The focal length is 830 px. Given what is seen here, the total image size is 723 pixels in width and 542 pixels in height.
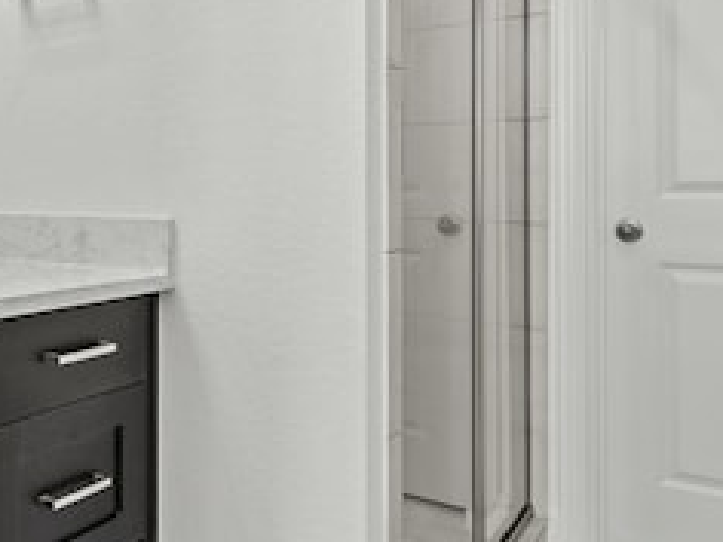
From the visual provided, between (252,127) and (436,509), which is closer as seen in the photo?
(252,127)

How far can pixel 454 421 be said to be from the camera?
1.96 metres

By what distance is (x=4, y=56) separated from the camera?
1.62 metres

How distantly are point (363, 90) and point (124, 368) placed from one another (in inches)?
24.1

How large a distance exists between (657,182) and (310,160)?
1.47 m

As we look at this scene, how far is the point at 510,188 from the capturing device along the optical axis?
2.42 metres

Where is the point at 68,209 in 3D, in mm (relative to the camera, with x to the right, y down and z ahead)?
(-577, -118, 1572)

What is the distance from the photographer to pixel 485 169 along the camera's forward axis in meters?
2.18

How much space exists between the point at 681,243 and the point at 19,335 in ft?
6.24

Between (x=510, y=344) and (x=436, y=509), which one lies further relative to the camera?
(x=510, y=344)

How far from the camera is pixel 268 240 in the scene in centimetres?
139

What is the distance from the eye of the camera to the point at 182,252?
1.46m

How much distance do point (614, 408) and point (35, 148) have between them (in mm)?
1777

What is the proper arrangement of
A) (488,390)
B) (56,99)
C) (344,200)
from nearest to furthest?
(344,200) → (56,99) → (488,390)

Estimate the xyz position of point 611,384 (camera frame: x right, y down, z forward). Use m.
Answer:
(0.64, 0.30, 2.63)

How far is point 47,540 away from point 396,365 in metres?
0.61

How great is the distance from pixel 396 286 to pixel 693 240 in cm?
137

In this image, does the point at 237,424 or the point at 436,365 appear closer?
the point at 237,424

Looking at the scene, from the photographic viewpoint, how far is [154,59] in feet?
4.75

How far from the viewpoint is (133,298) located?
141 cm

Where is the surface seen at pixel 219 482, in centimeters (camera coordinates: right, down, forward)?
(-25, 36, 146)

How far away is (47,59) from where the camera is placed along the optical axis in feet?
5.13

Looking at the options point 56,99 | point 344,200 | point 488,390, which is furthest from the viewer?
point 488,390
